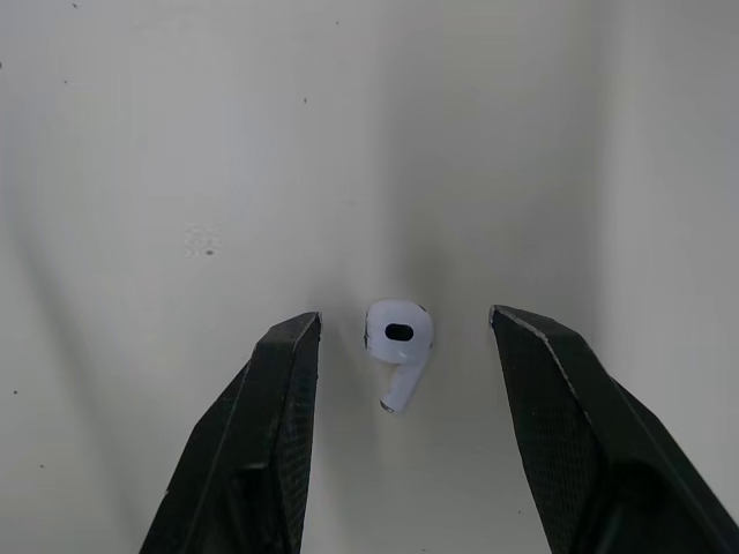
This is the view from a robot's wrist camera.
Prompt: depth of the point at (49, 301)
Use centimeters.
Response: 10.8 cm.

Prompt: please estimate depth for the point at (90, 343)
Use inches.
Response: 4.4 in.

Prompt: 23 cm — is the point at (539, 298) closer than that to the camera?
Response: Yes.

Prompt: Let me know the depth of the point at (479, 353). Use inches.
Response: 4.2 in.

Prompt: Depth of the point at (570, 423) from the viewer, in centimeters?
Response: 6.6 cm.

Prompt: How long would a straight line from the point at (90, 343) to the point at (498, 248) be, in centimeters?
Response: 10.1 cm.

